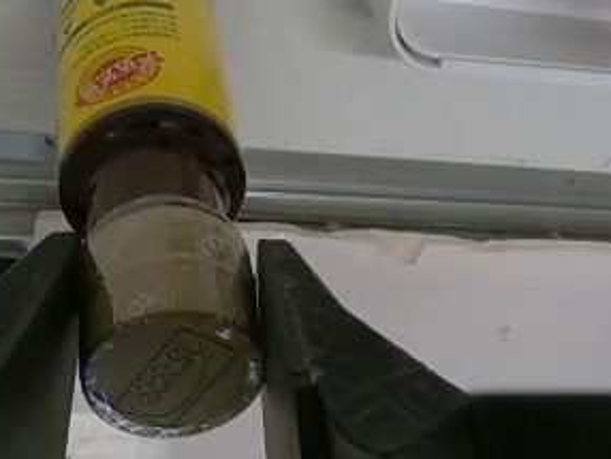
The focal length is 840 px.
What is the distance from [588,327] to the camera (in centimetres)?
37.5

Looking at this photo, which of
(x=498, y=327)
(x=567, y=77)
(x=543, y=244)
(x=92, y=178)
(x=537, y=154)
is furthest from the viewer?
(x=498, y=327)

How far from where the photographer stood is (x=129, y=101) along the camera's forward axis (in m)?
0.155

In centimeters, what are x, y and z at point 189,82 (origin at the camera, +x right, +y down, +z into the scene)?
(-2.3, -2.9, 16.3)

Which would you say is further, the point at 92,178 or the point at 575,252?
the point at 575,252

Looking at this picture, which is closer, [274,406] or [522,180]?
[274,406]

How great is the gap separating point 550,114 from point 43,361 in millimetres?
235

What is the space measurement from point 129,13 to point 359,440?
139mm

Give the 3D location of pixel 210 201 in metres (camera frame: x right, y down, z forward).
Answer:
(-0.017, -0.005, 0.146)

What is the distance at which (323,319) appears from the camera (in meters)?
0.105

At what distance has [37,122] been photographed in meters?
0.260

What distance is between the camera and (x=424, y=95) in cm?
28.7

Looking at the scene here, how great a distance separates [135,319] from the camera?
11.9 centimetres

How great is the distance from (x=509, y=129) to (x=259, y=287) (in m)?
0.187

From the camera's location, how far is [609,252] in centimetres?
35.0

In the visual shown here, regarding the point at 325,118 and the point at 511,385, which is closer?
the point at 325,118

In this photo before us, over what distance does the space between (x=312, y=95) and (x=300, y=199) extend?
0.044 metres

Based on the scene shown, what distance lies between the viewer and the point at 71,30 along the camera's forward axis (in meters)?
0.186

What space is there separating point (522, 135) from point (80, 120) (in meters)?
0.193

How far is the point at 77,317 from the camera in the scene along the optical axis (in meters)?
0.132

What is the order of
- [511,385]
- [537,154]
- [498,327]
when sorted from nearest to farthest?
[537,154] → [498,327] → [511,385]

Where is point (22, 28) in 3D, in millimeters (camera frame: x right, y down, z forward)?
(-84, -60, 239)

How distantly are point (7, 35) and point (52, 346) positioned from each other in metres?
0.153
